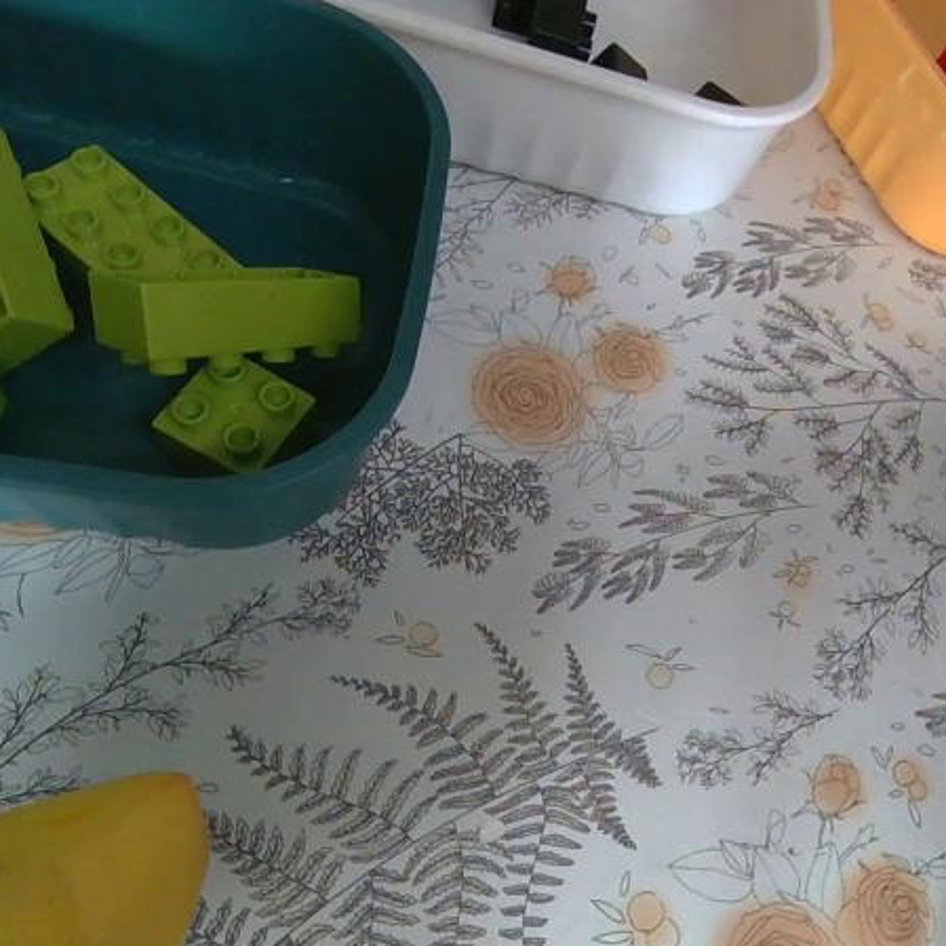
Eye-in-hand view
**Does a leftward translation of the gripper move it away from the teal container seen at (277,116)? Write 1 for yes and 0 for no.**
0

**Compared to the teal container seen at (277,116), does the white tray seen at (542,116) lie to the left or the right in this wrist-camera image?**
Right

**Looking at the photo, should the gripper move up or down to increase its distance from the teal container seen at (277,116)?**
Down

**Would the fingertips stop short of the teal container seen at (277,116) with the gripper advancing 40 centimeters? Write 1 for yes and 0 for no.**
0

